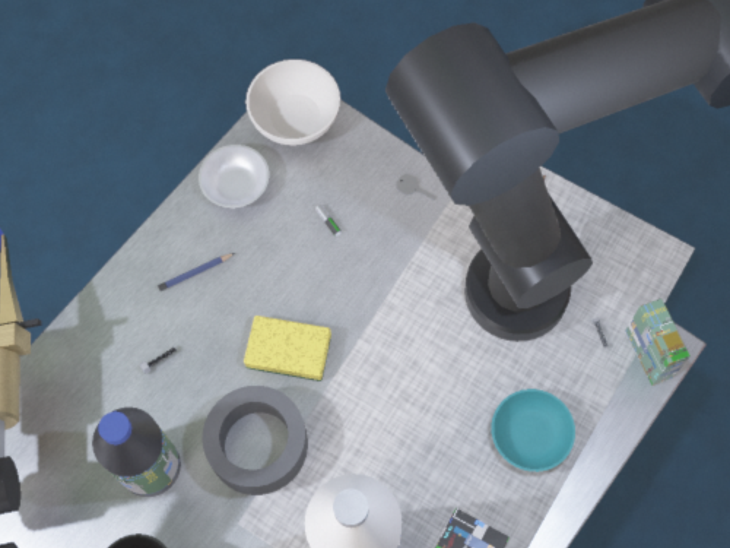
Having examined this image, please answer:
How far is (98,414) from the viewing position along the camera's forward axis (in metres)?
1.308

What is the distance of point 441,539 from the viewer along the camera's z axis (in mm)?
1051

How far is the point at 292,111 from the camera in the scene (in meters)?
1.446

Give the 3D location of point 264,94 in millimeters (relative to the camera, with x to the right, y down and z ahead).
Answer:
(-128, -230, 1440)

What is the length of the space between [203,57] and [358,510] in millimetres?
1443

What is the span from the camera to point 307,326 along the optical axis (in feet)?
4.318

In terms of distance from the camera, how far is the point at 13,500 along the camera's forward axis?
1.168 m

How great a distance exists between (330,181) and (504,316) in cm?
28.4

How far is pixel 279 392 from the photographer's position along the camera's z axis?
1.263 m

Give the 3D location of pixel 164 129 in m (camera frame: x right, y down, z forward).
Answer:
(-0.384, -0.277, 2.157)

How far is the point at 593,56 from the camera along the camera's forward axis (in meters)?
0.861

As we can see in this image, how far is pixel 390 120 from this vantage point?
2155mm

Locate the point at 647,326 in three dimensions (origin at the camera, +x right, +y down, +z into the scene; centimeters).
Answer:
(31.4, 5.8, 125.1)

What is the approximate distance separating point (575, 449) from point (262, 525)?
36.3cm

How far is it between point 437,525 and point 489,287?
0.908 ft

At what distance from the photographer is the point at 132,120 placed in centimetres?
216.6
